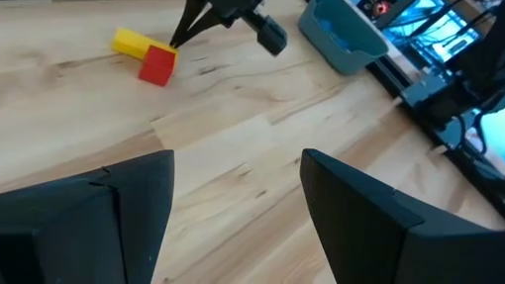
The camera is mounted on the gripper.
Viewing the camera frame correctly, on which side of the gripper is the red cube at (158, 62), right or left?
Left.
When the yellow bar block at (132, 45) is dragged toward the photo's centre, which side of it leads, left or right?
Right.
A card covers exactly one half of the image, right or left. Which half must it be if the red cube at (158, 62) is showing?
Right.
